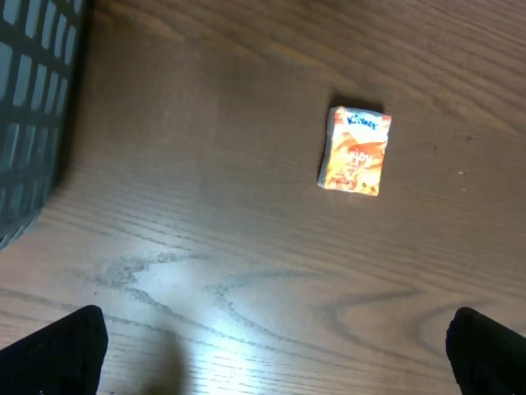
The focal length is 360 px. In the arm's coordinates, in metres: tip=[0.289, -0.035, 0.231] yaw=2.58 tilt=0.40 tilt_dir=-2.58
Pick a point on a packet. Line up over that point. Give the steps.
Packet: at (358, 127)
Going straight down, the gripper lands at: (226, 211)
Error right in the picture ≈ 0.112 m
Error up in the picture ≈ 0.076 m
Picture right, in the arm's axes = (cos(yaw), sin(yaw)) = (cos(2.58), sin(2.58)) = (-0.846, 0.533)
Picture up, in the arm's axes = (-sin(yaw), cos(yaw)) = (-0.533, -0.846)
Move = error right × picture right + error up × picture up = 0.112 × (-0.846, 0.533) + 0.076 × (-0.533, -0.846) = (-0.135, -0.005) m
Goal = tip + move = (0.289, -0.035) + (-0.135, -0.005) = (0.154, -0.040) m
Distance to move = √((-0.135)² + (-0.005)²) = 0.135 m
Already lined up (within 0.02 m)? 0.135 ≥ 0.02, so no
